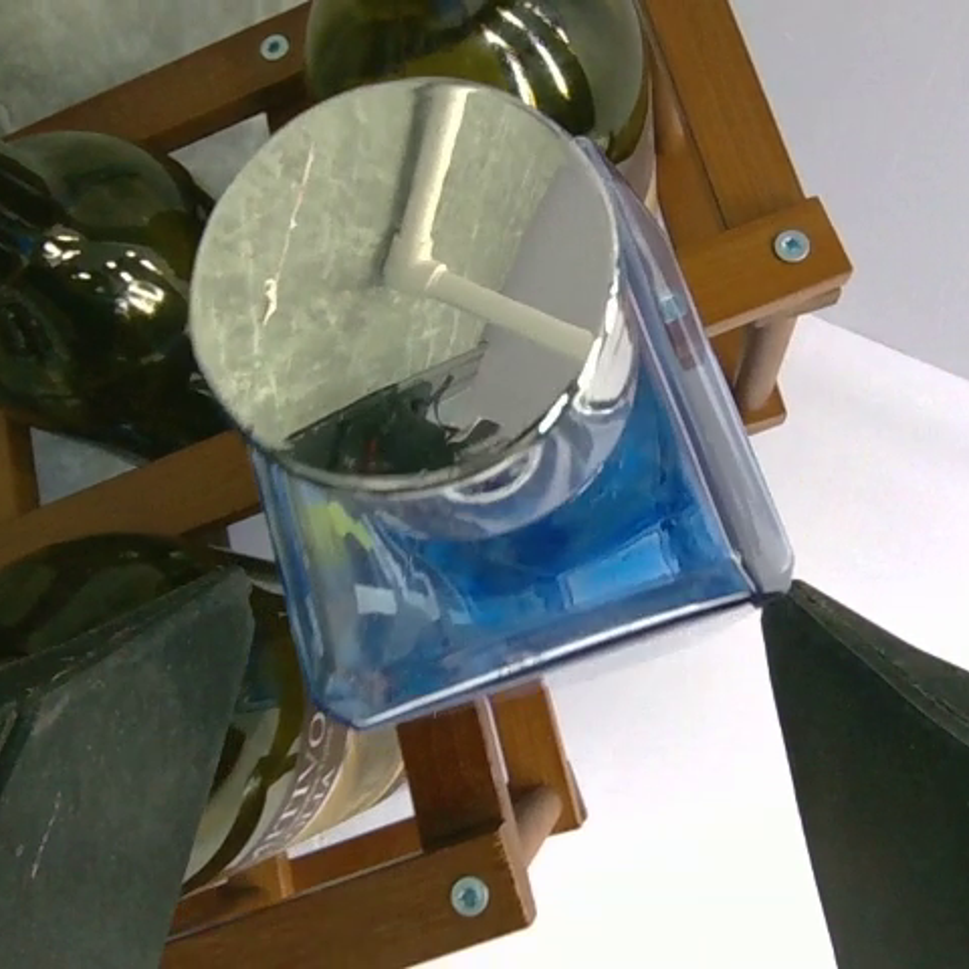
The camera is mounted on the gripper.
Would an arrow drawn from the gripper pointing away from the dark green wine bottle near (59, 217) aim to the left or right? right
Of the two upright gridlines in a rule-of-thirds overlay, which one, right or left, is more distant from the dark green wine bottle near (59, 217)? right
